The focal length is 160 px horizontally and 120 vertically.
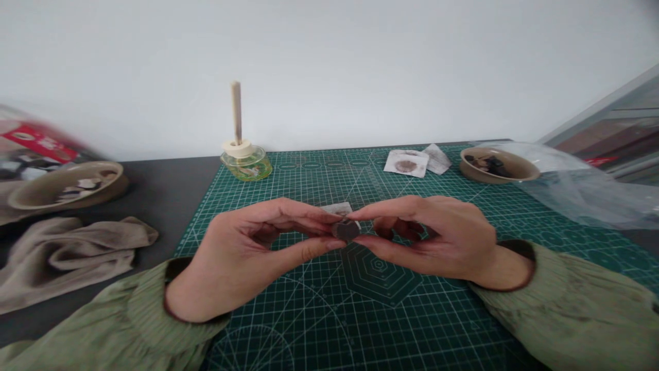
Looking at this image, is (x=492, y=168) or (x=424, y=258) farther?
(x=492, y=168)

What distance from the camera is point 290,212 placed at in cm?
12.6

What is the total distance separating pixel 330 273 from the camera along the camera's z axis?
0.605 ft

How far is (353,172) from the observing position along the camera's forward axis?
12.28 inches

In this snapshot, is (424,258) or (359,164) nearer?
(424,258)

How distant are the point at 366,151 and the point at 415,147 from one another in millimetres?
123

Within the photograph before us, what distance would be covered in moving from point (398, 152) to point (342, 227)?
28.5 cm

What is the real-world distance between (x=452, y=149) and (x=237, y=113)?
443mm

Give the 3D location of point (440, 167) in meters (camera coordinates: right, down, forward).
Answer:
(0.218, -0.047, 0.308)

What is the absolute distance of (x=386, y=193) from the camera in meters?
0.275

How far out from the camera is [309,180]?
0.295 m

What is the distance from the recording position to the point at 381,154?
1.166ft

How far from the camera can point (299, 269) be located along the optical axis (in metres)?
0.188

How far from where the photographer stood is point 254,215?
122mm

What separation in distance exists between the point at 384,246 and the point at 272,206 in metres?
0.095

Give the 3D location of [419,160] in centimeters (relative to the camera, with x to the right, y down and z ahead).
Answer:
(18.1, -6.7, 31.2)

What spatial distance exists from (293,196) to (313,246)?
15.4 centimetres

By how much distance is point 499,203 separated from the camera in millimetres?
257

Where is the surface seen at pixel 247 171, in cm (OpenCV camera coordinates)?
(-12.9, -3.2, 26.1)

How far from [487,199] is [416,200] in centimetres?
25.9
